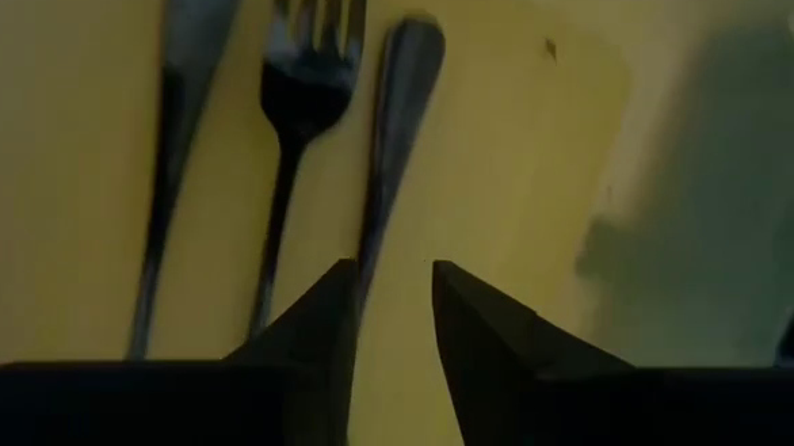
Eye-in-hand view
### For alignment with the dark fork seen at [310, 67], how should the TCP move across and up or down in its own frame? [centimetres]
Left: 2.6 centimetres, up: 5.0 centimetres

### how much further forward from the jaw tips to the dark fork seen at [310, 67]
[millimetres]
Approx. 39 millimetres

